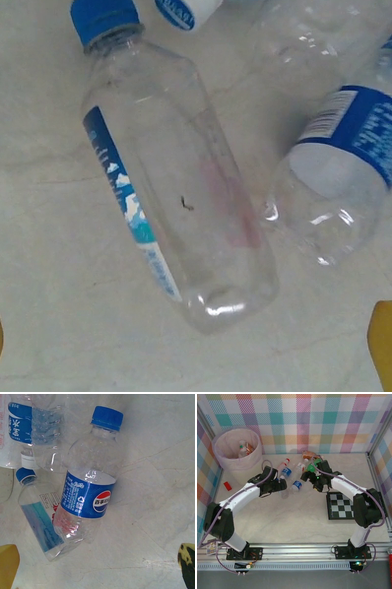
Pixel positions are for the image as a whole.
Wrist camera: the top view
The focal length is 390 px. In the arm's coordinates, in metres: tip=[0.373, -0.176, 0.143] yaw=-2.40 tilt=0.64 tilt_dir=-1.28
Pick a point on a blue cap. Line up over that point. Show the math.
Blue cap: at (106, 11)
Where the gripper would land: (113, 268)
Gap right in the picture ≈ -0.012 m
Gap up in the picture ≈ 0.118 m
Picture right, in the arm's axes = (cos(yaw), sin(yaw)) = (cos(-2.40), sin(-2.40)) = (-0.737, -0.675)
Picture up, in the arm's axes = (-sin(yaw), cos(yaw)) = (0.675, -0.737)
Move = gap right * picture right + gap up * picture up = -0.012 * (-0.737, -0.675) + 0.118 * (0.675, -0.737) = (0.088, -0.079) m
Goal = tip + move = (0.373, -0.176) + (0.088, -0.079) = (0.461, -0.255) m
Distance to move = sqrt(0.088^2 + (-0.079)^2) = 0.118 m
Lined up before the move (within 0.02 m)? 0.118 >= 0.02, so no
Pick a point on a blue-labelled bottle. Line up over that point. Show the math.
Blue-labelled bottle: at (350, 167)
Where the gripper would land: (113, 268)
Gap right in the picture ≈ 0.105 m
Gap up in the picture ≈ 0.051 m
Picture right, in the arm's axes = (cos(yaw), sin(yaw)) = (cos(-2.40), sin(-2.40)) = (-0.737, -0.675)
Picture up, in the arm's axes = (-sin(yaw), cos(yaw)) = (0.675, -0.737)
Move = gap right * picture right + gap up * picture up = 0.105 * (-0.737, -0.675) + 0.051 * (0.675, -0.737) = (-0.043, -0.108) m
Goal = tip + move = (0.373, -0.176) + (-0.043, -0.108) = (0.330, -0.284) m
Distance to move = sqrt((-0.043)^2 + (-0.108)^2) = 0.116 m
Lined up before the move (within 0.02 m)? 0.116 >= 0.02, so no
